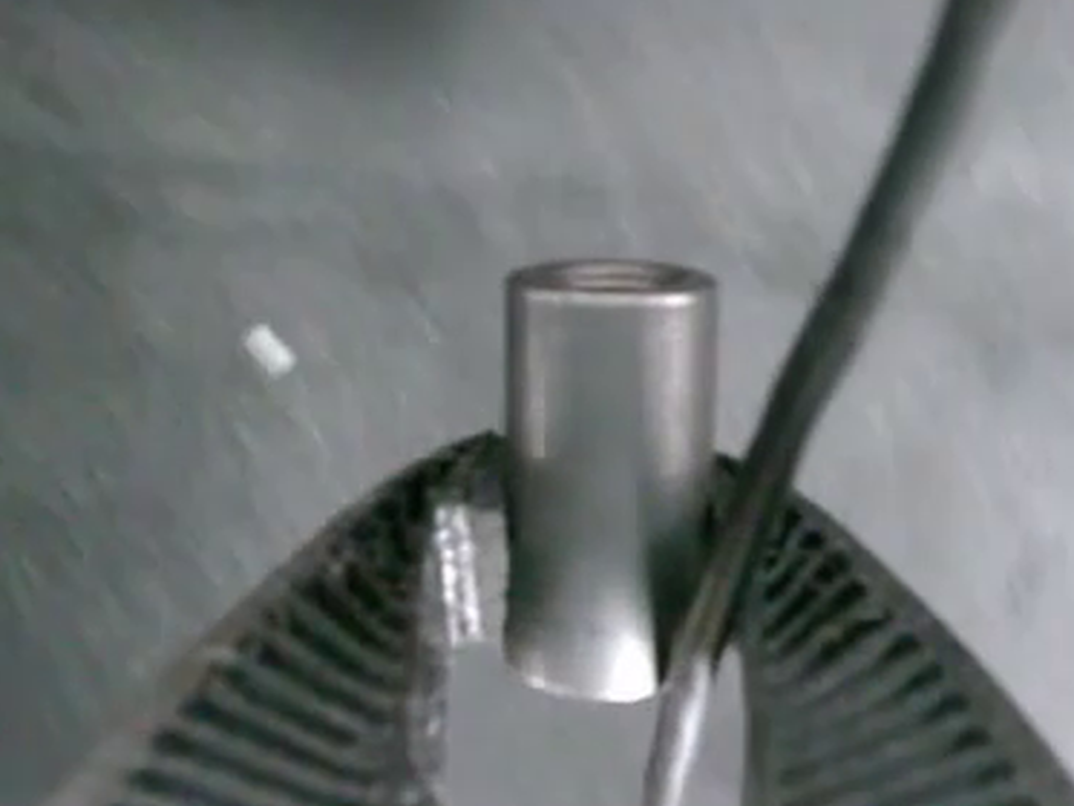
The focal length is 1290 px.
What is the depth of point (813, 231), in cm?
17.2
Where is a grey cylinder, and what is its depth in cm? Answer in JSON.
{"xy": [614, 341], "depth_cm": 10.8}
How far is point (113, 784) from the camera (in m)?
0.083
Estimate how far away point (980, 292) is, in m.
0.176
